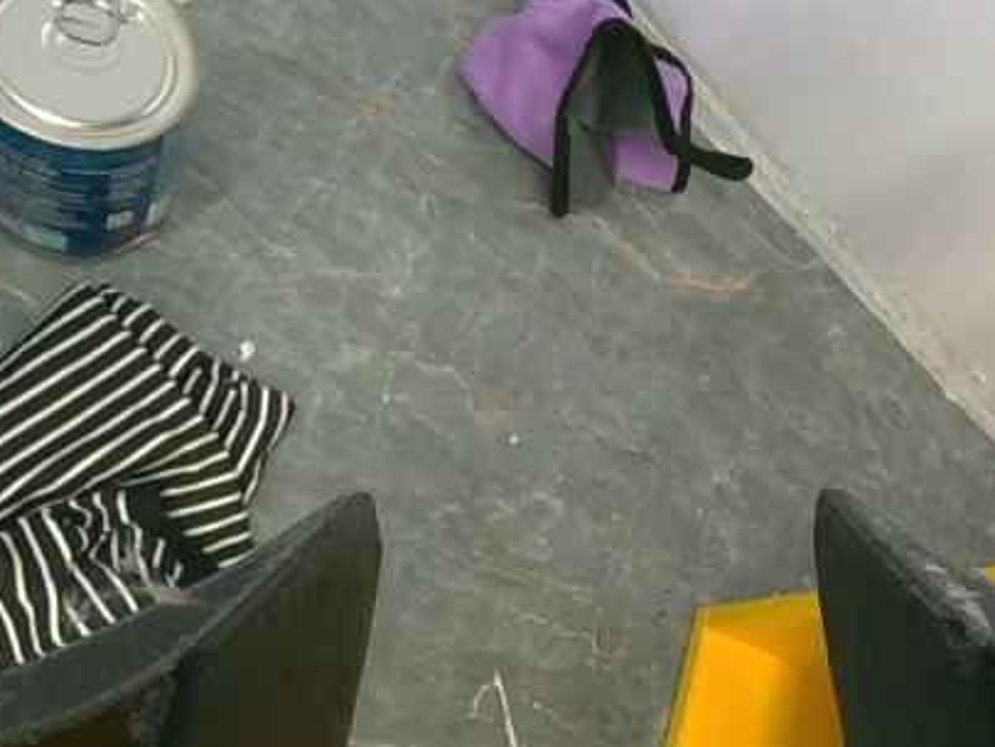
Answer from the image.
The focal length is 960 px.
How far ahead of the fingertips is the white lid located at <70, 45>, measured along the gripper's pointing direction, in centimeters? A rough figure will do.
Approximately 25 cm.
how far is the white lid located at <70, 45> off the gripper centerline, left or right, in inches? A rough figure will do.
Looks like 8 in left.
